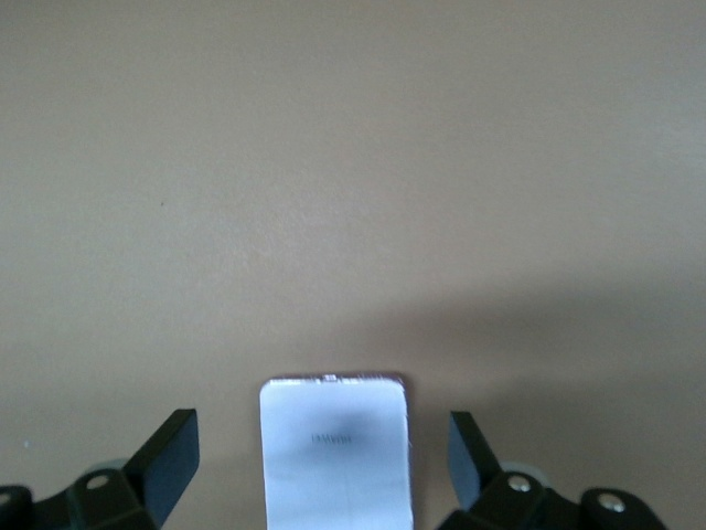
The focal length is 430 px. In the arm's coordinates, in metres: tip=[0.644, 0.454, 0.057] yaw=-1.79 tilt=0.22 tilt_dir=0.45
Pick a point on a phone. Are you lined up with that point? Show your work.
Phone: pixel (334, 430)
Where the gripper would land: (346, 392)
Error right in the picture: about -0.005 m
Error up in the picture: about -0.019 m
Picture right, in the arm's axes = (cos(yaw), sin(yaw)) = (cos(-1.79), sin(-1.79)) = (-0.217, -0.976)
Picture up, in the arm's axes = (-sin(yaw), cos(yaw)) = (0.976, -0.217)
Move = error right * picture right + error up * picture up = -0.005 * (-0.217, -0.976) + (-0.019) * (0.976, -0.217) = (-0.017, 0.009) m
New position = tip + move = (0.644, 0.454) + (-0.017, 0.009) = (0.627, 0.463) m
Length of the move = sqrt((-0.017)^2 + 0.009^2) = 0.019 m
Lined up (within 0.02 m)? 0.019 < 0.02, so yes
